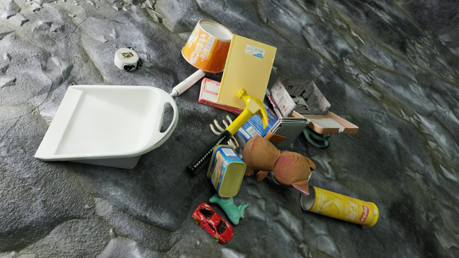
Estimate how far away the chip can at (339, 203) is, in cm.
91.7
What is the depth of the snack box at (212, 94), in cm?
99.8
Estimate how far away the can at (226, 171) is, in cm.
79.0
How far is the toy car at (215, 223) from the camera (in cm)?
75.5
